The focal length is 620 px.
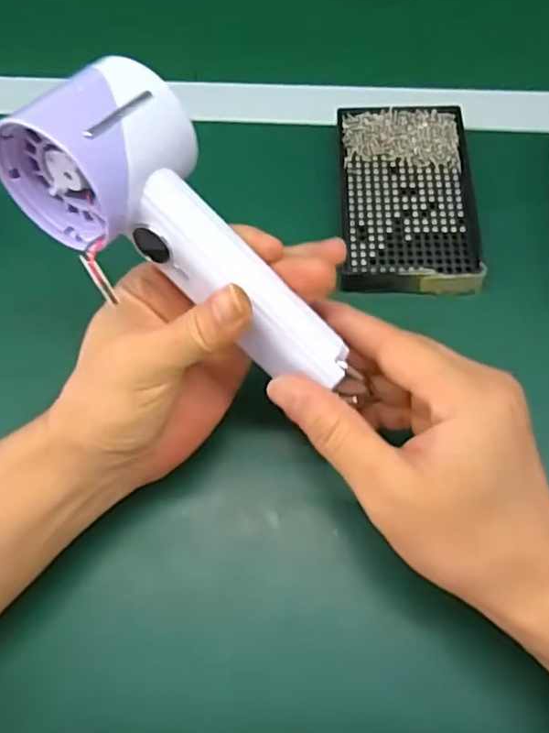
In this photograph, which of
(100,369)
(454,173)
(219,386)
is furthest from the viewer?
(454,173)

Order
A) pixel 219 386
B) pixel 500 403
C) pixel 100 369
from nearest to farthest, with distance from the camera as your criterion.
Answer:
pixel 500 403 < pixel 100 369 < pixel 219 386

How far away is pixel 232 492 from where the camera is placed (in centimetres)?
35.7

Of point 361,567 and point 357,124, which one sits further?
point 357,124

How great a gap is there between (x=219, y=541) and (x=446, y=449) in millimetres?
159

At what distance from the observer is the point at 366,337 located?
0.278 meters

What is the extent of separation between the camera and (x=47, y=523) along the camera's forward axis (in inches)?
11.98

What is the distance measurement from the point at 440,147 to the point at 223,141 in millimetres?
153

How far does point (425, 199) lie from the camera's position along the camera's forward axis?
1.320 feet

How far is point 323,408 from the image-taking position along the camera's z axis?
0.264 metres

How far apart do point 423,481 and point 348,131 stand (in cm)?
27.1

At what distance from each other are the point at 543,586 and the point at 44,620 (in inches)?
9.45

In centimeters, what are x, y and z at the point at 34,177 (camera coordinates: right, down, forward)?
(-10.5, -8.3, 26.4)

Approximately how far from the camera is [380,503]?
256mm

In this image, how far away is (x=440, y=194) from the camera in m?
0.402

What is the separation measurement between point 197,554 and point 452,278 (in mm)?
217

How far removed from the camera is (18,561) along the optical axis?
1.009 feet

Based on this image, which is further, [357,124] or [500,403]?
[357,124]

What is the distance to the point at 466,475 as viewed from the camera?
24.2 cm

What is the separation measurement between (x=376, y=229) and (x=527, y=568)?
22.8cm

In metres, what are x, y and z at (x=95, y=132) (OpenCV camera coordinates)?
(-0.068, -0.090, 0.228)

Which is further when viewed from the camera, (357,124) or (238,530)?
(357,124)

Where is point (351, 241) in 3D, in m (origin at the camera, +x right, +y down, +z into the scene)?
(0.051, -0.083, 0.396)
